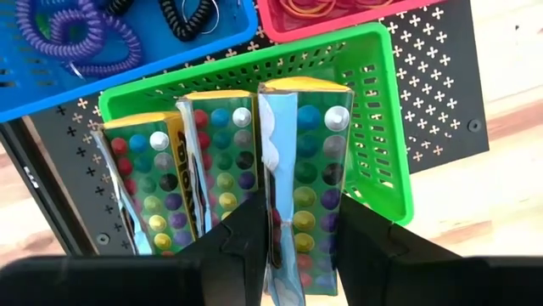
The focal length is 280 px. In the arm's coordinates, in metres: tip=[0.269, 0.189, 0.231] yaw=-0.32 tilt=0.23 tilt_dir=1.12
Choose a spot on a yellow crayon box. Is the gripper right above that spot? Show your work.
Yellow crayon box: at (303, 161)
Going straight down, the gripper lands at: (299, 203)
Error right in the picture ≈ -0.003 m
Error up in the picture ≈ 0.021 m
Picture right, in the arm's axes = (cos(yaw), sin(yaw)) = (cos(-0.32), sin(-0.32)) = (0.949, -0.315)
Picture up, in the arm's axes = (-sin(yaw), cos(yaw)) = (0.315, 0.949)
Move = error right × picture right + error up × picture up = -0.003 × (0.949, -0.315) + 0.021 × (0.315, 0.949) = (0.004, 0.021) m
New position = tip + move = (0.269, 0.189) + (0.004, 0.021) = (0.273, 0.210) m
Distance to move = √(0.004² + 0.021²) = 0.021 m
Lined up (within 0.02 m)? 0.021 ≥ 0.02, so no
